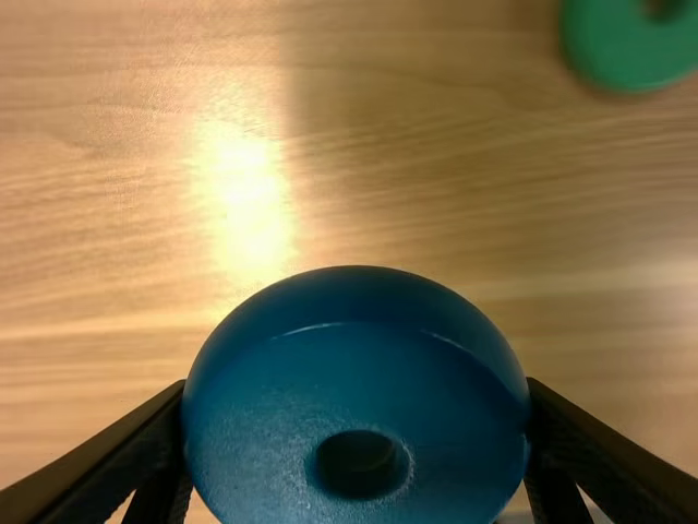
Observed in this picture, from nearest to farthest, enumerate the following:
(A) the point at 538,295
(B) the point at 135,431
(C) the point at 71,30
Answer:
(B) the point at 135,431, (C) the point at 71,30, (A) the point at 538,295

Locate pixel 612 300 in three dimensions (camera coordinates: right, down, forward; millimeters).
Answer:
(128, 20, 209)

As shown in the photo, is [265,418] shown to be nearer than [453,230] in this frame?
Yes

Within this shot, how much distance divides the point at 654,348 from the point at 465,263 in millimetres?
120

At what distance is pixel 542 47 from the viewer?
15.6cm

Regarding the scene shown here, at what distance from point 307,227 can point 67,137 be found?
0.101 metres

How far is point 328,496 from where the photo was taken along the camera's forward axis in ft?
0.265

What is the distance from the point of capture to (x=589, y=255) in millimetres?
197

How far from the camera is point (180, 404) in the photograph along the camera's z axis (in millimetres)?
77

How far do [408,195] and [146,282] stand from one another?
126mm

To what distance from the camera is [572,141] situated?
17.2cm

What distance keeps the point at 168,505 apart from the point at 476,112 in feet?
0.520

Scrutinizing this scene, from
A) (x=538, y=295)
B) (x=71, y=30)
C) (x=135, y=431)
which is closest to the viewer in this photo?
(x=135, y=431)

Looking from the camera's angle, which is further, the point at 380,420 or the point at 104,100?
the point at 104,100

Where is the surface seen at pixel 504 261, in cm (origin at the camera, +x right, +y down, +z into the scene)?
(7.0, 0.1, 19.7)

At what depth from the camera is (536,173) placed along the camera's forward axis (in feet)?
0.584

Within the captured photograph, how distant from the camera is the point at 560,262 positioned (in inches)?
7.80

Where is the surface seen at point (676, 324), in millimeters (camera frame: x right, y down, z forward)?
(166, 33, 217)

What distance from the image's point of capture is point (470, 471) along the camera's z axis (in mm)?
79

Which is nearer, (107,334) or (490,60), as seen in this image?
(490,60)

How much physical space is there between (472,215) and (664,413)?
0.179 metres

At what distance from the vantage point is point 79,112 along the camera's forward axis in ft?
0.531

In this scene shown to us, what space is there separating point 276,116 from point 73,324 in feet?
0.475
